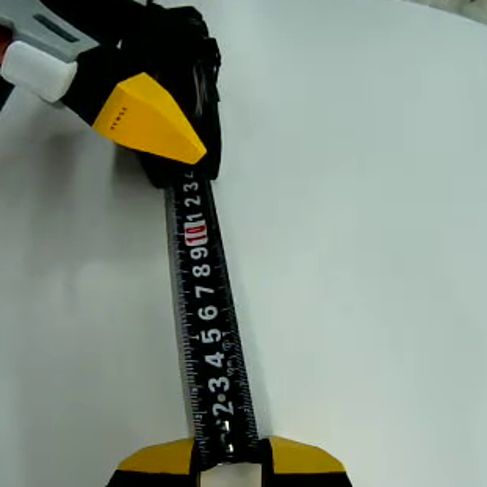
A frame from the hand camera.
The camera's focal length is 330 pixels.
The photo places the tape measure at a depth of 0.112 m.
For the tape measure, the width is 0.023 m.
